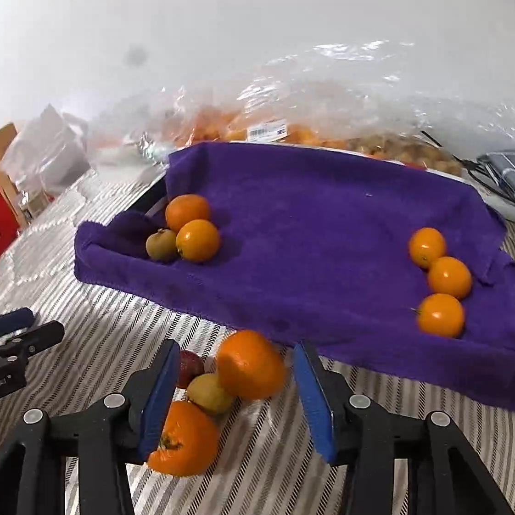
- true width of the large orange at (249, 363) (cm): 3
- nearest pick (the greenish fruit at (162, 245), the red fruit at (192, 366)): red fruit
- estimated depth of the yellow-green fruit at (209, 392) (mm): 139
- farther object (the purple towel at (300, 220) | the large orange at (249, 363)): purple towel
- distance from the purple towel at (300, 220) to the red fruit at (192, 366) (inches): 6
